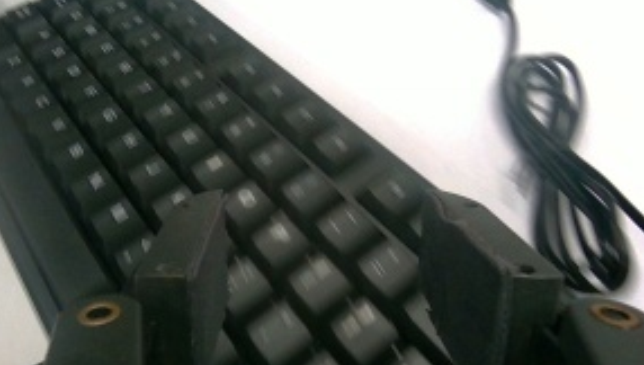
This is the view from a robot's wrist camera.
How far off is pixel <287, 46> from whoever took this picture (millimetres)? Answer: The camera is 252mm from pixel <287, 46>.
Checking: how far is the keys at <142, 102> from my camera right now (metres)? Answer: Close to 0.196m.
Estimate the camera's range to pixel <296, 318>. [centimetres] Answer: Approximately 13.7cm.
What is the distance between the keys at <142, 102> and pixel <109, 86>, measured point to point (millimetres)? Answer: Around 25mm, point to point.
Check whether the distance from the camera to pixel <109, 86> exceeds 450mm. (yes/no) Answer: no
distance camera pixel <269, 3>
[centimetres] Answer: About 27.8cm from the camera.
